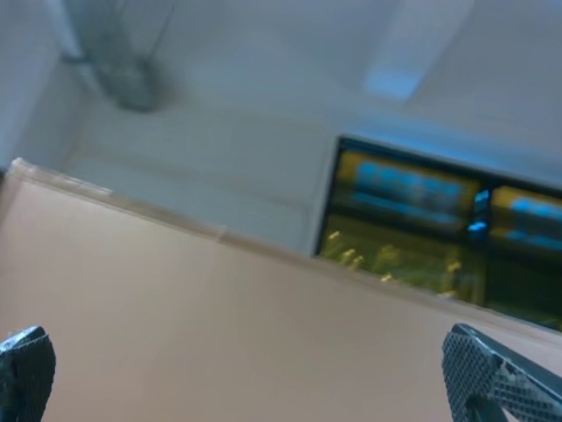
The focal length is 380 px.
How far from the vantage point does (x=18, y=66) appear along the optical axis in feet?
7.396

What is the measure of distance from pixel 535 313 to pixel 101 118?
10.518ft

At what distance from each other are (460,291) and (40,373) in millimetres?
2743

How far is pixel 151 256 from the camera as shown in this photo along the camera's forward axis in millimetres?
840

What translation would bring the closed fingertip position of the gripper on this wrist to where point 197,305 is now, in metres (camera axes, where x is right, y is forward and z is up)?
(-0.176, 0.729, -0.173)

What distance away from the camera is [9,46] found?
2.282m

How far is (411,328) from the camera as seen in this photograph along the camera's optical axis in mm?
878

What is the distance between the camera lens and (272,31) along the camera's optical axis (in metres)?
2.800

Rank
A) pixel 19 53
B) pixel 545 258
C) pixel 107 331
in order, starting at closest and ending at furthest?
pixel 107 331 < pixel 19 53 < pixel 545 258

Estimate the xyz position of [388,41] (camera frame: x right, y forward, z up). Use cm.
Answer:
(65.1, 237.9, 103.6)

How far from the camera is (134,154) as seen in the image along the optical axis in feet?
8.654

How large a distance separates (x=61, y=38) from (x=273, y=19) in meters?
1.440

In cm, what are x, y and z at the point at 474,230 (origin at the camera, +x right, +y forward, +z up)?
(128.1, 262.6, -12.9)

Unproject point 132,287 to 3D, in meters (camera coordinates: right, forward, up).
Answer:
(-0.327, 0.813, -0.169)

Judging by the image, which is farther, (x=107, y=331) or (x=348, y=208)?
(x=348, y=208)

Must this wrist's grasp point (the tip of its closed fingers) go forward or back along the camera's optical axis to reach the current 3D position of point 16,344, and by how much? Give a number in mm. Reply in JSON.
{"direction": "back", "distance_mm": 19}

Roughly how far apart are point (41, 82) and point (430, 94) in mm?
2592

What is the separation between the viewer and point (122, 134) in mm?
2669

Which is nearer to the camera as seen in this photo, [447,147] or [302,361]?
[302,361]

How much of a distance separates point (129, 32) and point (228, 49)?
27.70 inches

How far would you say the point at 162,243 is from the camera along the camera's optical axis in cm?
85.2

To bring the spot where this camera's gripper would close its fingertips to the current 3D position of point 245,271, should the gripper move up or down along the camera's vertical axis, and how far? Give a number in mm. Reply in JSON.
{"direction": "down", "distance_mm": 103}

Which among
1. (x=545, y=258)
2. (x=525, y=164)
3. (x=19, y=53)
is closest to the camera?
(x=19, y=53)

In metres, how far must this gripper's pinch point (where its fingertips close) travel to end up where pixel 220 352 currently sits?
0.765

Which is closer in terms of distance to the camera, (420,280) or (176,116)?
(420,280)

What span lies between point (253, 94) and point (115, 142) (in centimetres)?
106.4

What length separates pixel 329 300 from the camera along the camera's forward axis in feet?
2.856
